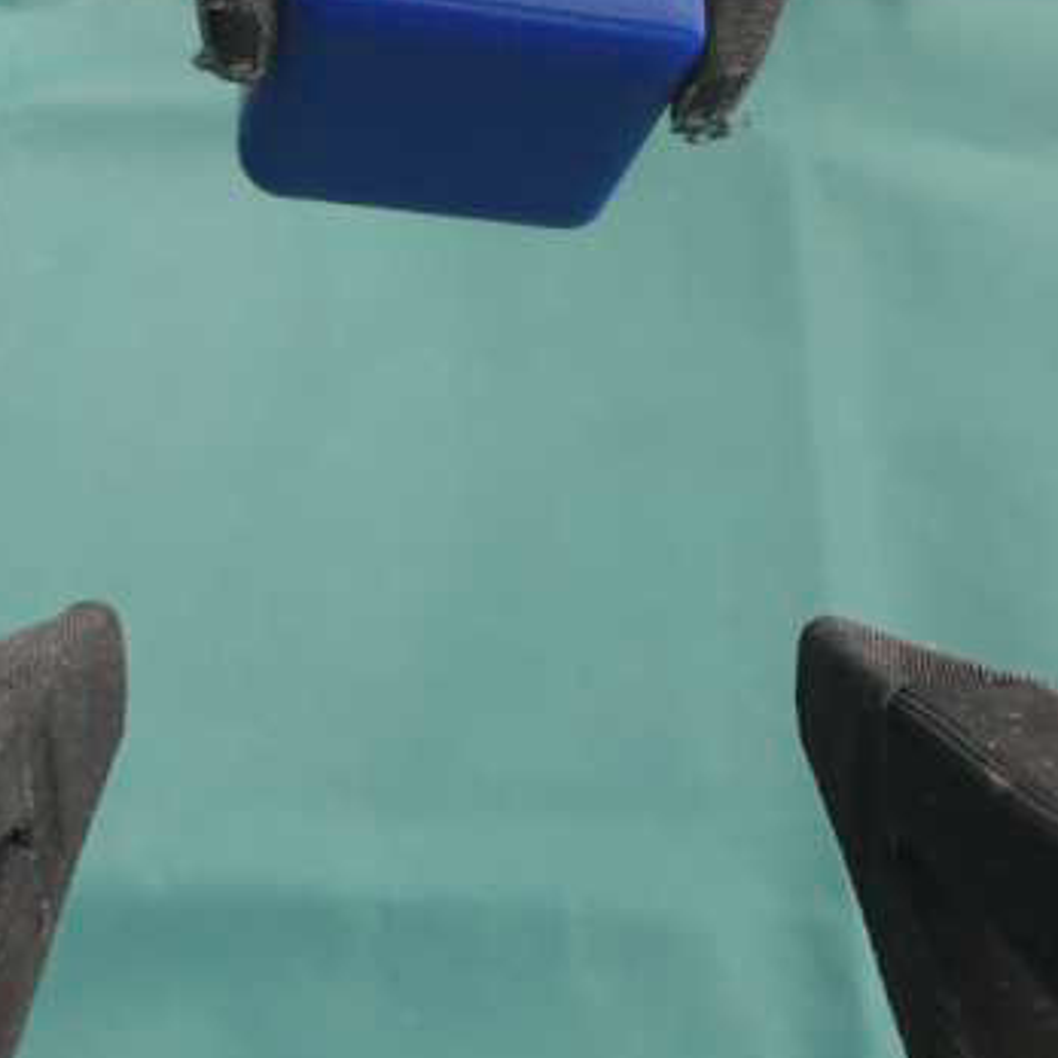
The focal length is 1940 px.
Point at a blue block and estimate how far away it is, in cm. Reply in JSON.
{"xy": [489, 41], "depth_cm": 15.8}
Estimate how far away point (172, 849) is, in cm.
45.1
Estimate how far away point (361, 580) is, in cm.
49.7
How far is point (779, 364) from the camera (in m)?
0.544
